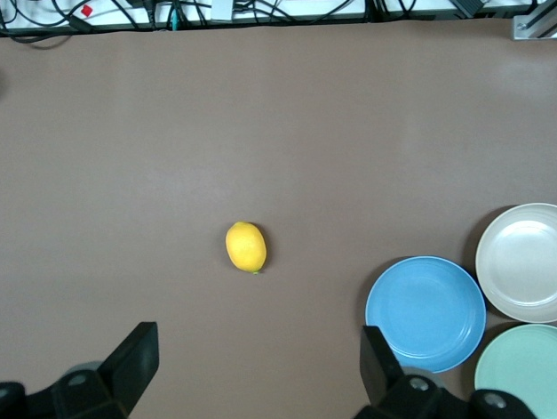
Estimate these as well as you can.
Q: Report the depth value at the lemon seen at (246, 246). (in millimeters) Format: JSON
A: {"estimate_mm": 558}
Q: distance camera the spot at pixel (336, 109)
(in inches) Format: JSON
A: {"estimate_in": 23.9}
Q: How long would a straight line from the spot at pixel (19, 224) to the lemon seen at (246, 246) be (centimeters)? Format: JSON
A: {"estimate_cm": 44.6}
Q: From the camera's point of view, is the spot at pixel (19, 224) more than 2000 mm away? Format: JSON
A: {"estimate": false}
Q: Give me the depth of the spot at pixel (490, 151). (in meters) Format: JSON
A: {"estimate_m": 0.586}
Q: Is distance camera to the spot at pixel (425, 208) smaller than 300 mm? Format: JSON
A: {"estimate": false}
